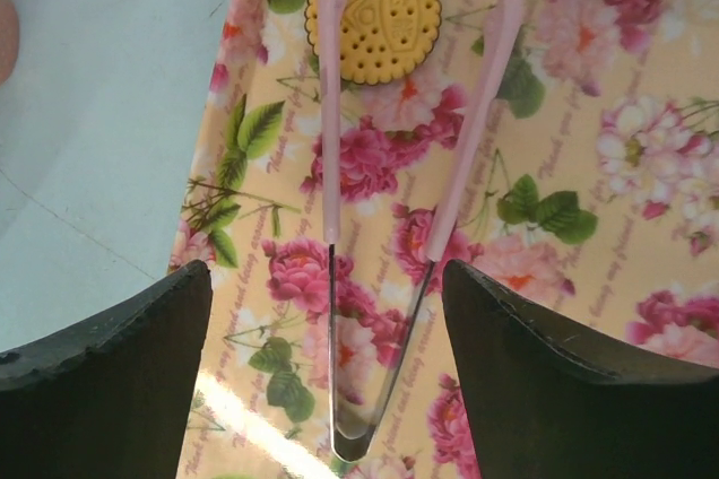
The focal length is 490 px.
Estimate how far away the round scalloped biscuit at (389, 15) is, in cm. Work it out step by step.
Real size ~ 3.5 cm
Edges: (343, 14), (439, 17)
Apparent size = sqrt((439 - 343)**2 + (17 - 14)**2) = 96 px
Distance from the camera = focal length * real size / apparent size = 490 * 3.5 / 96 = 17.9 cm
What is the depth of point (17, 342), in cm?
21.4
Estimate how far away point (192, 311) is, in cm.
13.0
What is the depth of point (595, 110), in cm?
17.8
